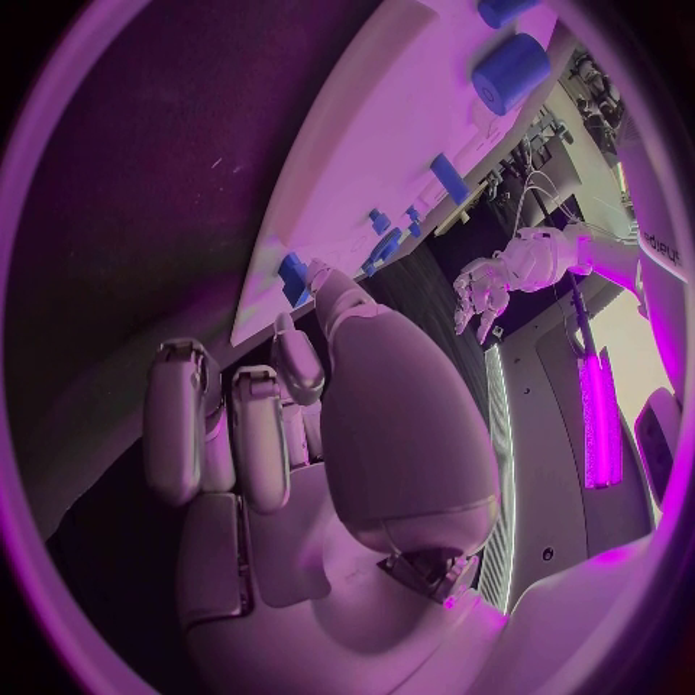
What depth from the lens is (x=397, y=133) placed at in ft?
0.232

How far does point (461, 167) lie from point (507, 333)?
9.620ft

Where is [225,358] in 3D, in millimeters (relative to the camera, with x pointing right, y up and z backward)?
(-127, -10, -190)

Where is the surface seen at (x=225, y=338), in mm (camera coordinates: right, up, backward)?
(-104, 7, -156)

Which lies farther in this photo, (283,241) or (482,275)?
(482,275)

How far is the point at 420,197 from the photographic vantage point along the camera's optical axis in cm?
21.9

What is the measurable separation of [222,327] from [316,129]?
130 mm

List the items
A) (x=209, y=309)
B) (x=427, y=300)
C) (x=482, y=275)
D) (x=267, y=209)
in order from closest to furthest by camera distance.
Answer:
(x=267, y=209), (x=209, y=309), (x=482, y=275), (x=427, y=300)

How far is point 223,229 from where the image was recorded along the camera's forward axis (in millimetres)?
74

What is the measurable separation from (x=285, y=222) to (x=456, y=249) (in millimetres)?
2752

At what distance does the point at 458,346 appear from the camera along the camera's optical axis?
194.4 cm

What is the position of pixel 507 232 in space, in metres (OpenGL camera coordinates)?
(2.040, 1.137, -1.735)

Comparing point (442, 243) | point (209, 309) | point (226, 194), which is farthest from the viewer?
point (442, 243)

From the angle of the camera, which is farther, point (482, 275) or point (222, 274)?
point (482, 275)

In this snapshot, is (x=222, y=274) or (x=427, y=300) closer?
(x=222, y=274)

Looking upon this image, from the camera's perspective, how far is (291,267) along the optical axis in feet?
0.416

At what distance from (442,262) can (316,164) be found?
276.5 centimetres

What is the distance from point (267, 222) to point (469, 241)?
2770mm

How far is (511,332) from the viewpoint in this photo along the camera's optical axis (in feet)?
7.053

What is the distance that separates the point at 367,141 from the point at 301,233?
47mm

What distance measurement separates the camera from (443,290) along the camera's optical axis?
2129 mm

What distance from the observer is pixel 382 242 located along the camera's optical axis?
27.6 centimetres

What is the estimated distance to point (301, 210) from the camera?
78 mm
